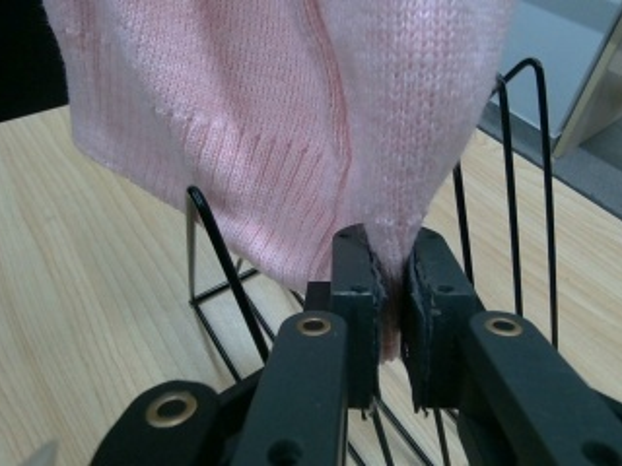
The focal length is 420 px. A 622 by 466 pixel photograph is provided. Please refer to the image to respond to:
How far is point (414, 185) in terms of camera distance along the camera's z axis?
85 millimetres

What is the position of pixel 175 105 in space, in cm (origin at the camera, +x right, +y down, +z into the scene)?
(-4.2, -4.0, 13.6)

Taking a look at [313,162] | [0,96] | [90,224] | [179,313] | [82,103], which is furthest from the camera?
[0,96]

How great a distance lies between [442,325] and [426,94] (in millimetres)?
42

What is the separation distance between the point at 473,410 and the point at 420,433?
19.6cm

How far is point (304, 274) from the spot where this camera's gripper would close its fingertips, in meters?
0.043

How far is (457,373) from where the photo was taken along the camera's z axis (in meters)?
0.076

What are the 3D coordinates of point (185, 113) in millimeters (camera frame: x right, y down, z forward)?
(-39, -38, 138)

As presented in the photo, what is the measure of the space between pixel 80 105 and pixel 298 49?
3.70 inches

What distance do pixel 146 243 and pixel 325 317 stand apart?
29.9cm

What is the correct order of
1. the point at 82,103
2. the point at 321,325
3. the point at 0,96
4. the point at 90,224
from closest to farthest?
the point at 321,325, the point at 82,103, the point at 90,224, the point at 0,96

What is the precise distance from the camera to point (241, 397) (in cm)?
6.7

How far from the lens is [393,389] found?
258mm

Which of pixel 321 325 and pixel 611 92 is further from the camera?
pixel 611 92

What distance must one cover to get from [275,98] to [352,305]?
0.248 ft

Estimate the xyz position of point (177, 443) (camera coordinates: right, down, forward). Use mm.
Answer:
(-16, 26, 53)

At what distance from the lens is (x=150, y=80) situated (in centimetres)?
13.2

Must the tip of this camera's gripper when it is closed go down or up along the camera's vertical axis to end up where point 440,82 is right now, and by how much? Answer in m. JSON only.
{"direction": "up", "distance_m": 0.034}

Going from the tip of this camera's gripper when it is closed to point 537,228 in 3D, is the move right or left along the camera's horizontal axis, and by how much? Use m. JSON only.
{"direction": "right", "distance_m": 0.177}

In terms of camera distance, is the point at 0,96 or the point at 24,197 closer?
the point at 24,197

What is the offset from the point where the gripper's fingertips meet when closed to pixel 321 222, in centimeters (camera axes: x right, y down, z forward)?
(-1.5, -1.0, 2.4)

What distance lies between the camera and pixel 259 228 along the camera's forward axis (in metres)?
0.153

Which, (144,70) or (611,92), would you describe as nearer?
(144,70)

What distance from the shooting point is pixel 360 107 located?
0.277 ft

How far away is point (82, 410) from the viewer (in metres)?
0.257

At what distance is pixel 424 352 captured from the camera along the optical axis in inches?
3.02

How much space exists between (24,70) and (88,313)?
1.195 metres
